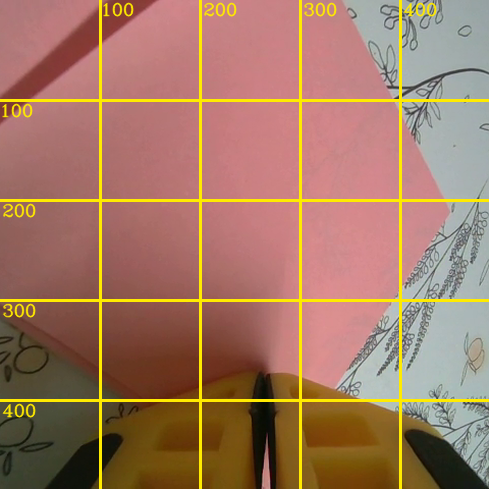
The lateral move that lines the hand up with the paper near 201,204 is 0.5 in left.
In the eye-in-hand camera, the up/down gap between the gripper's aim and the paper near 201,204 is 1.7 in up.
